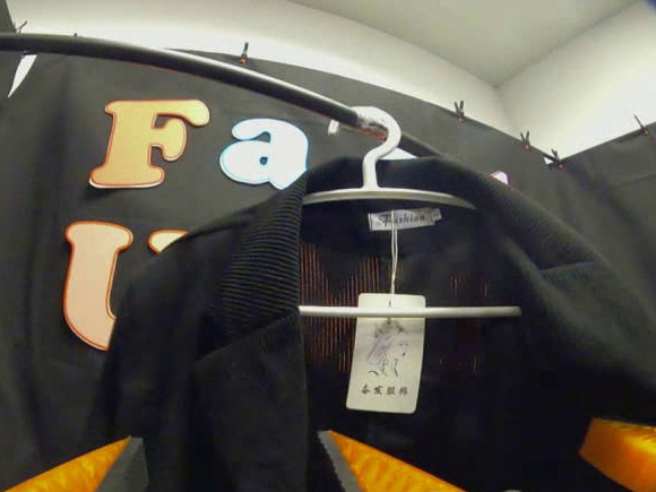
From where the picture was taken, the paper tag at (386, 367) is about 23 centimeters away.
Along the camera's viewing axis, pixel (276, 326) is 21 centimeters out.
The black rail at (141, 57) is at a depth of 21 centimeters.
